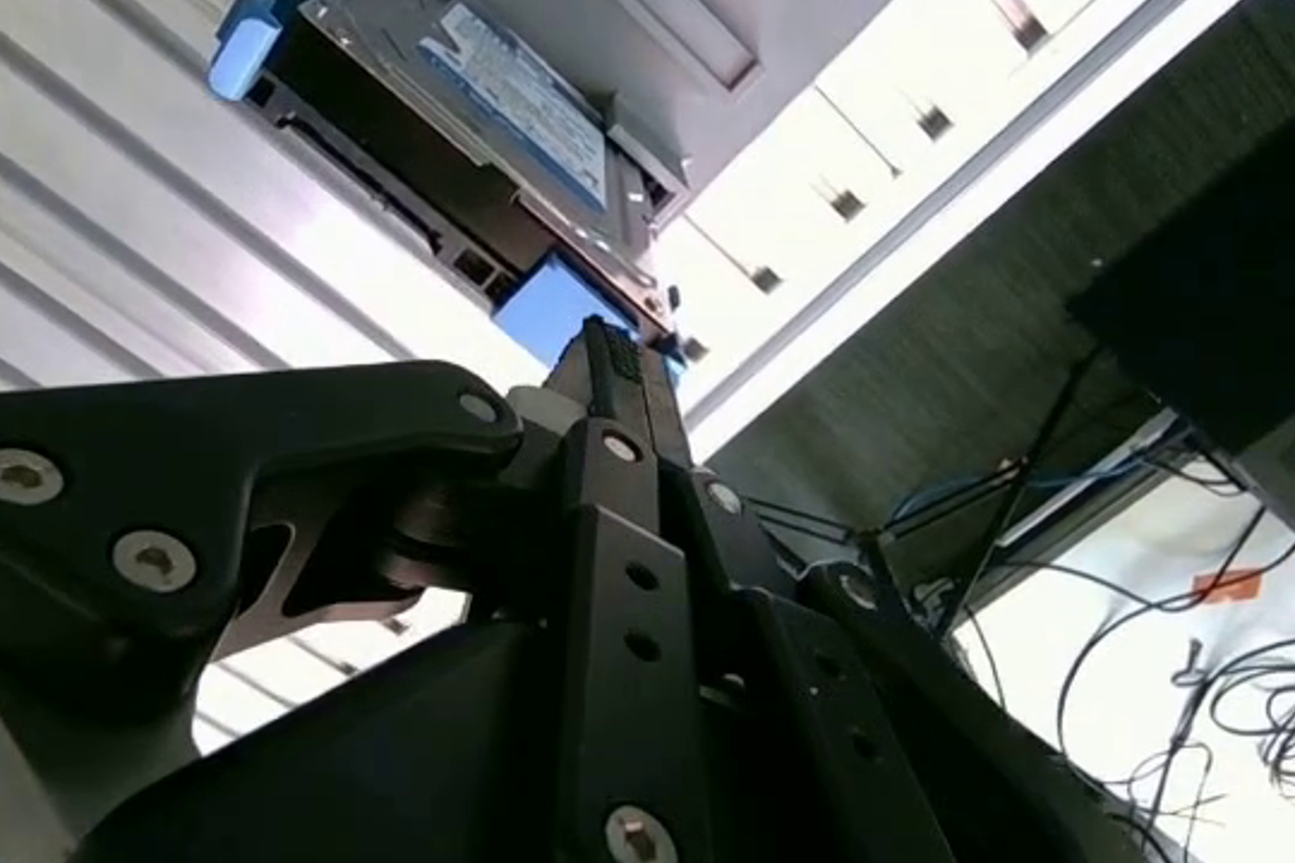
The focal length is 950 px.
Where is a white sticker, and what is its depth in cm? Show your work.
Position in the image: (559, 140)
Edge pixels: (442, 21), (605, 170)
Size in pixels = √((605 − 442)² + (170 − 21)²) = 221 px
Actual size ≈ 5.8 cm
Depth = focal length × actual size ÷ size in pixels = 950 × 5.8 ÷ 221 = 24.9 cm
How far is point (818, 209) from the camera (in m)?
0.351
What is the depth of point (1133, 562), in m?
1.281
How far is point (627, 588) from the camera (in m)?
0.089
